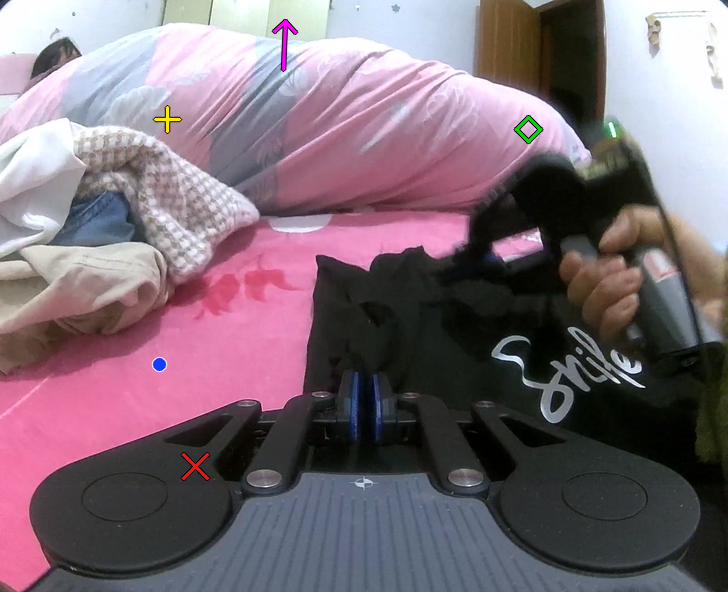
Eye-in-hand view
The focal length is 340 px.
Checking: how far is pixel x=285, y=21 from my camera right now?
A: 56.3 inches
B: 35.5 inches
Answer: A: 56.3 inches
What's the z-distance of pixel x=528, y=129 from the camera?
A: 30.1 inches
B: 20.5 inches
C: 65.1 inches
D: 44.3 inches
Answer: B: 20.5 inches
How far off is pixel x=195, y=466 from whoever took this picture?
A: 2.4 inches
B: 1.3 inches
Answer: A: 2.4 inches
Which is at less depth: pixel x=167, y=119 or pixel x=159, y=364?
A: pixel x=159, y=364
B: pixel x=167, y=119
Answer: A: pixel x=159, y=364
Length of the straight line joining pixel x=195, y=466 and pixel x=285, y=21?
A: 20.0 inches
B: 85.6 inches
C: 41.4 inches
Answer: B: 85.6 inches
